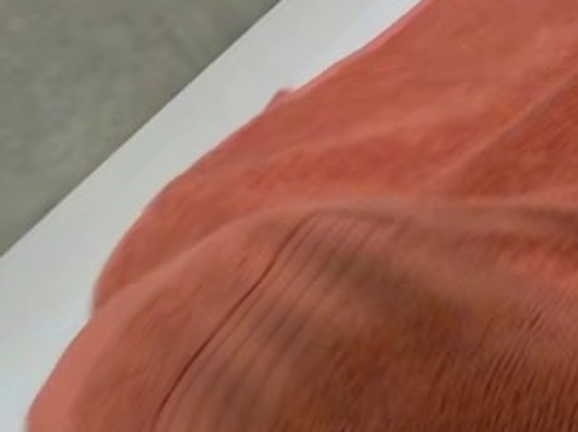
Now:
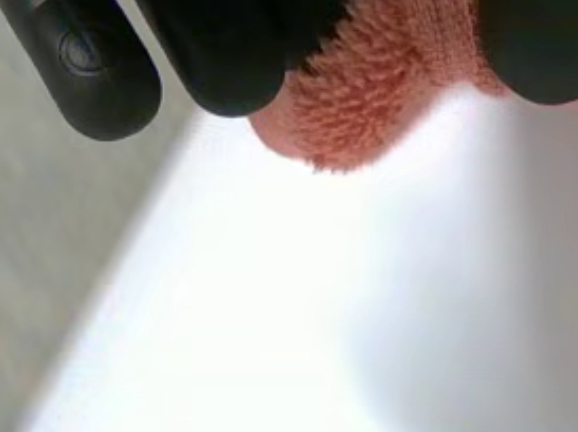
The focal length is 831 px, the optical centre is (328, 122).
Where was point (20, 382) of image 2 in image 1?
out of view
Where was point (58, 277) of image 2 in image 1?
out of view
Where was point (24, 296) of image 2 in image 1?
out of view
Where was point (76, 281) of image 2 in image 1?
out of view
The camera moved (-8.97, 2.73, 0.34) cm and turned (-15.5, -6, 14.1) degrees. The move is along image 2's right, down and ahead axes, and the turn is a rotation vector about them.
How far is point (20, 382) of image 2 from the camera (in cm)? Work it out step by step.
Match in image 1: out of view, so can't triangulate
Estimated depth: about 56.8 cm
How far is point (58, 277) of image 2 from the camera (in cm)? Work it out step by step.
Match in image 1: out of view, so can't triangulate
Estimated depth: about 57.5 cm
